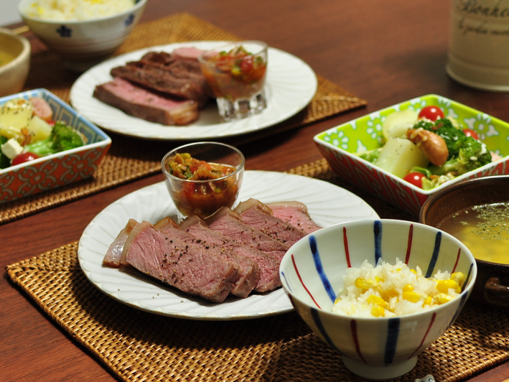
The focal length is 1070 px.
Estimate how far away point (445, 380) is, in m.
0.704
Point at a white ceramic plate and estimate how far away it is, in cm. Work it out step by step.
Location: (161, 207)
Opposite edges: (86, 276), (368, 205)
Apparent size = √((368 − 86)² + (276 − 205)²) = 291 px
Real size ≈ 22.9 cm
Distance = focal length × real size ÷ apparent size = 1070 × 22.9 ÷ 291 = 84.2 cm
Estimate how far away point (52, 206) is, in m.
0.931
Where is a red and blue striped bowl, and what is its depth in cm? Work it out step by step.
Location: (372, 332)
Opposite edges: (281, 282), (467, 298)
Apparent size = √((467 − 281)² + (298 − 282)²) = 187 px
Real size ≈ 12.4 cm
Distance = focal length × real size ÷ apparent size = 1070 × 12.4 ÷ 187 = 71.0 cm
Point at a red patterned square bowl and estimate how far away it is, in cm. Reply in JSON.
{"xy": [402, 191], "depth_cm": 84.7}
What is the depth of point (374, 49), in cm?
121.6
